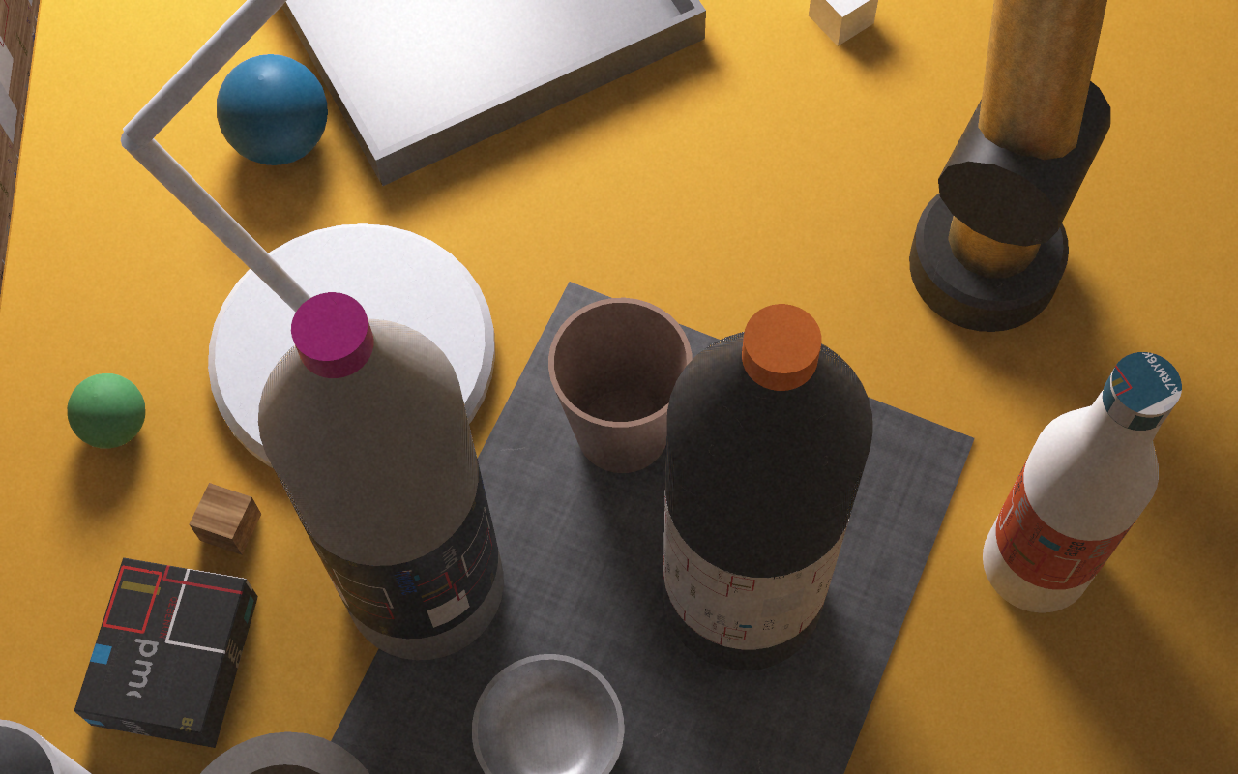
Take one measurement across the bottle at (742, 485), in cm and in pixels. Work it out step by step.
True size: about 8.5 cm
Edge pixels: (666, 484), (857, 489)
Size in pixels = sqrt((857 - 666)^2 + (489 - 484)^2) = 191 px
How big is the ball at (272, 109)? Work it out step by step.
True size: about 6.5 cm
Edge pixels: (272, 54), (272, 164)
Size in pixels = 164 - 54 = 110 px
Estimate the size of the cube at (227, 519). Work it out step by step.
True size: about 3.3 cm
Edge pixels: (198, 505), (252, 531)
Size in pixels = sqrt((252 - 198)^2 + (531 - 505)^2) = 60 px
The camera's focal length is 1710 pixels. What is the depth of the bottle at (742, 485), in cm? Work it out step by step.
Distance = focal length * true size / size in pixels = 1710 * 8.5 / 191 = 76.1 cm
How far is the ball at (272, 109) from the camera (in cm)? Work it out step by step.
Distance = focal length * true size / size in pixels = 1710 * 6.5 / 110 = 101.0 cm
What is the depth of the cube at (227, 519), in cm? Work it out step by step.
Distance = focal length * true size / size in pixels = 1710 * 3.3 / 60 = 94.0 cm
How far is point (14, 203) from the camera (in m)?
1.059
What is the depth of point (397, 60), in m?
1.095
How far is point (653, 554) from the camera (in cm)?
95.2
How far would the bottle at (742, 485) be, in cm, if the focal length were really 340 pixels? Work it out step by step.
Distance = focal length * true size / size in pixels = 340 * 8.5 / 191 = 15.1 cm
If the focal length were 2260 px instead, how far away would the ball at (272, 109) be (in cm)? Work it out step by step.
Distance = focal length * true size / size in pixels = 2260 * 6.5 / 110 = 133.5 cm
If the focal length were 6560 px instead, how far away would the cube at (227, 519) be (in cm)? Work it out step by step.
Distance = focal length * true size / size in pixels = 6560 * 3.3 / 60 = 360.8 cm
